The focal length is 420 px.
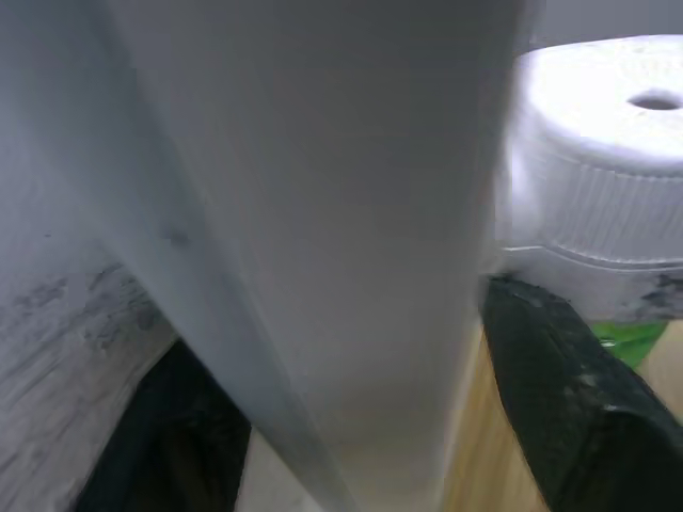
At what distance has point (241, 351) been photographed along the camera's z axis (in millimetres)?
58

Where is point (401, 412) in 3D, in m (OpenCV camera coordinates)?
(0.010, 0.026, 0.068)

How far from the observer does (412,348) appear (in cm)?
6.1

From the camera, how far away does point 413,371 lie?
0.063 metres

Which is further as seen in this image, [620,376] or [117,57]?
[620,376]

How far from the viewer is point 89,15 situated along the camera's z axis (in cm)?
3.0

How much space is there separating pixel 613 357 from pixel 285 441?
49 mm

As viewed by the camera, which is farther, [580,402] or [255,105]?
[580,402]

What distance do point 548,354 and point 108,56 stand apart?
2.60 inches

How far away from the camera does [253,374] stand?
0.059 m

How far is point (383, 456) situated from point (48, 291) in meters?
0.065

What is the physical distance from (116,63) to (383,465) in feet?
0.254

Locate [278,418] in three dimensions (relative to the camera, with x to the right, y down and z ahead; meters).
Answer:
(-0.009, 0.025, 0.062)

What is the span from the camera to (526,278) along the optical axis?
3.17 inches

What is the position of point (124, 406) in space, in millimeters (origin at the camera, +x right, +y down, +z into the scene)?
(-32, 23, 62)

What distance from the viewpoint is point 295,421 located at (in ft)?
0.208

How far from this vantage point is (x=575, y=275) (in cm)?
7.8

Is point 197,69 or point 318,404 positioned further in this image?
point 318,404

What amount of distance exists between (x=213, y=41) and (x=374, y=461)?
74mm

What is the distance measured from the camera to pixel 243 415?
0.060 meters

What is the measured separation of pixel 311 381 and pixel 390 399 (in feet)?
0.045
